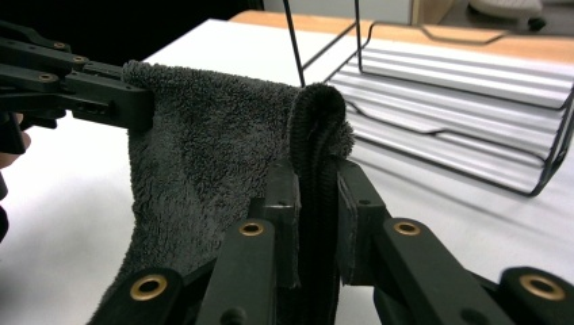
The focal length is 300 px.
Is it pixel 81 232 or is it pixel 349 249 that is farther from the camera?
pixel 81 232

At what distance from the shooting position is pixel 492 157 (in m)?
0.240

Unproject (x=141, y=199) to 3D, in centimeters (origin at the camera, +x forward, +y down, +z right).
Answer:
(16.8, 2.2, -8.3)

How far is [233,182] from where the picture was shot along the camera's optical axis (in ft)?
0.446

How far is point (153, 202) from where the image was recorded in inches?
6.51

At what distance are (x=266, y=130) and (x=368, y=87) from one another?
256 mm

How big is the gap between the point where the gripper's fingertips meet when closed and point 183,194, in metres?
0.080

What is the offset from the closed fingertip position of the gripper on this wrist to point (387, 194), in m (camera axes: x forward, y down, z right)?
(0.125, 0.019, 0.073)

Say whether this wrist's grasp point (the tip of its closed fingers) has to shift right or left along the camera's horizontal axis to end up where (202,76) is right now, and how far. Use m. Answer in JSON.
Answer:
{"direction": "left", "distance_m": 0.051}

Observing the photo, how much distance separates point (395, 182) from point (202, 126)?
0.546 feet

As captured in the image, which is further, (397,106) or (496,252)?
(397,106)

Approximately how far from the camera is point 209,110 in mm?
148

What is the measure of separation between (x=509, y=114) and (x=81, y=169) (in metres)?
0.462

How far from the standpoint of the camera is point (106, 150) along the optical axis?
368 millimetres

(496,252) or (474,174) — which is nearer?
(496,252)

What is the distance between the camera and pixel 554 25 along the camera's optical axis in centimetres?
136.9

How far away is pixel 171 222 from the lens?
0.163 meters

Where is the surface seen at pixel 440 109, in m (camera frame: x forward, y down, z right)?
(0.291, -0.053, 0.153)

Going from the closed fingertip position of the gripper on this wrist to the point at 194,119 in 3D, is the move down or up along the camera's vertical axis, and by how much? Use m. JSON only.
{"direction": "up", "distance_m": 0.029}

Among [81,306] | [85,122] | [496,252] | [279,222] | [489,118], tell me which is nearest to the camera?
[279,222]

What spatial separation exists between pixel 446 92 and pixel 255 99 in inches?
10.29

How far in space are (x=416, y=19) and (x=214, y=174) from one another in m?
1.520

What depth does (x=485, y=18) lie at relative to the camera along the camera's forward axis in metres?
1.543

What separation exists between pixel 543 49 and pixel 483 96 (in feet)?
0.469

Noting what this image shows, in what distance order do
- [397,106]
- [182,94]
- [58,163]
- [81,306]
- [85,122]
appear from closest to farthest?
[182,94], [81,306], [397,106], [58,163], [85,122]

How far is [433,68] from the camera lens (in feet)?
1.113

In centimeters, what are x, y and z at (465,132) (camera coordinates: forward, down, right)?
(26.4, -2.7, 16.1)
